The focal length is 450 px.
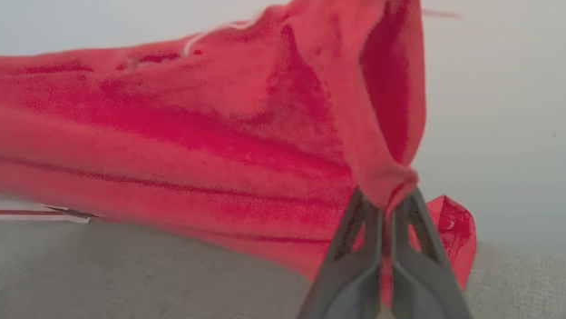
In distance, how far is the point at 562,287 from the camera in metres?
0.251

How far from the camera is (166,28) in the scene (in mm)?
446

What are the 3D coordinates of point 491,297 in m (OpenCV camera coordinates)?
(0.125, 0.085, 0.260)

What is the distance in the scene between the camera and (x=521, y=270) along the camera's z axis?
26.8cm

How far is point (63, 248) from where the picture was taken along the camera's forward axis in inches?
14.72

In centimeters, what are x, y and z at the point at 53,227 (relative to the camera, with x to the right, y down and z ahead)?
(-17.4, 5.1, 39.5)

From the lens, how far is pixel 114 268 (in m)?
0.347

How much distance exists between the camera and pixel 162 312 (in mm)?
310

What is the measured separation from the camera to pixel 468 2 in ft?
1.009

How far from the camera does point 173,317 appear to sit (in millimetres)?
305

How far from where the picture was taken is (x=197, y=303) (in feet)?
1.011
